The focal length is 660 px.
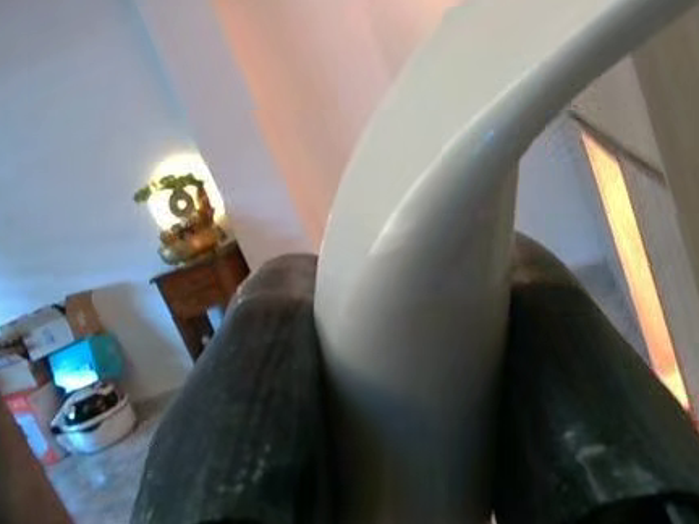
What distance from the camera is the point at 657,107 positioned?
70.0 centimetres

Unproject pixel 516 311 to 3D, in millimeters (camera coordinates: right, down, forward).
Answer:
(17, 5, 67)

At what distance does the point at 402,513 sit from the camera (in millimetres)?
73

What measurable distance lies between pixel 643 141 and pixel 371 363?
0.791 m

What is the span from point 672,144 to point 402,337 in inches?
29.25

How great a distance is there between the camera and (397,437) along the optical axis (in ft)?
0.224

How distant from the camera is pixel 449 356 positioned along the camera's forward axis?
6.3 cm

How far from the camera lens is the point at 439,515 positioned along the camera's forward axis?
74 millimetres

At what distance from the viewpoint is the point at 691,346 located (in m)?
0.928

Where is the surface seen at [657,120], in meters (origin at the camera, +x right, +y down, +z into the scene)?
(0.327, -0.150, 0.705)

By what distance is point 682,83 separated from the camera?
0.688 meters

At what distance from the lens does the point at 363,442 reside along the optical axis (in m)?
0.069

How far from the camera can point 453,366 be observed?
0.209ft

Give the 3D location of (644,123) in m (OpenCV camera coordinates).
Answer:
(0.325, -0.152, 0.730)
